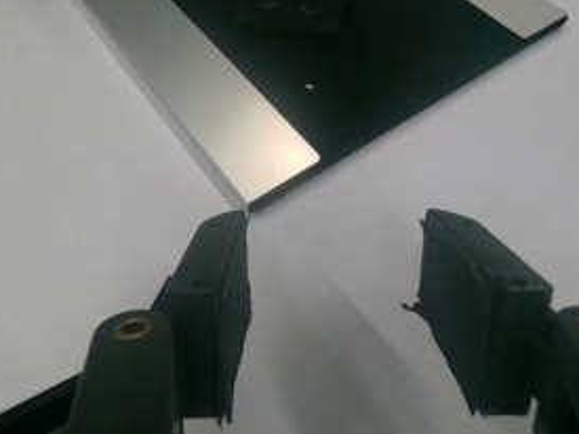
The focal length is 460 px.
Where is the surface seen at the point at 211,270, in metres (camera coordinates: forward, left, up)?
(0.074, 0.013, -0.009)

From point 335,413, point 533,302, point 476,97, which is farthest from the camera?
point 476,97

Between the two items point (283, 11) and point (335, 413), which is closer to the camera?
point (335, 413)

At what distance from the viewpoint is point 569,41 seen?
0.188 m

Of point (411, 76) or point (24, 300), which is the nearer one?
point (24, 300)

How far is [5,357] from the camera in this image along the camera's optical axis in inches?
4.76

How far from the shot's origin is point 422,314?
12.8cm

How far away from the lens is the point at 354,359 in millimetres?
123

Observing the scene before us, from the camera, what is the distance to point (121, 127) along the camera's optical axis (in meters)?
0.160

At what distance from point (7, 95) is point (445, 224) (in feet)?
0.526

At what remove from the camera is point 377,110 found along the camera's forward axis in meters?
0.163

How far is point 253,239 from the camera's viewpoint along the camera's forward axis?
0.458 ft

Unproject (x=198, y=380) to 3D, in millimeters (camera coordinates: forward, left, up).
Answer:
(71, 14, -25)

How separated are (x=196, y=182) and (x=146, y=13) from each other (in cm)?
8.8

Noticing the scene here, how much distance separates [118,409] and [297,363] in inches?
2.96

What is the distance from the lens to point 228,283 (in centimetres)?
7.5

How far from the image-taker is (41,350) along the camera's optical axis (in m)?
0.122

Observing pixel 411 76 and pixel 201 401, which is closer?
pixel 201 401

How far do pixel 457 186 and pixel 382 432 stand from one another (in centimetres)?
8.1

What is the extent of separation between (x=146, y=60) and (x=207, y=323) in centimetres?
13.8

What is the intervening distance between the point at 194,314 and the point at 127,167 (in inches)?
3.80

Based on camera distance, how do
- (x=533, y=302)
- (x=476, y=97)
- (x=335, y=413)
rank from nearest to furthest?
(x=533, y=302) → (x=335, y=413) → (x=476, y=97)

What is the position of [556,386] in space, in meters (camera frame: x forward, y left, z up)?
(0.063, -0.038, -0.024)
